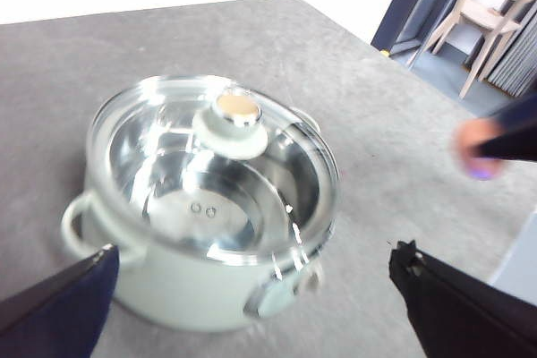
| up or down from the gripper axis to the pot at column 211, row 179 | down |
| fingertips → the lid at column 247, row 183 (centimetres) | 37.8 |
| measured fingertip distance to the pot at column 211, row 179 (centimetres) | 37.3 |
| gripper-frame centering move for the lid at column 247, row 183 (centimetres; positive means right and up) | (-1.2, -11.7) |
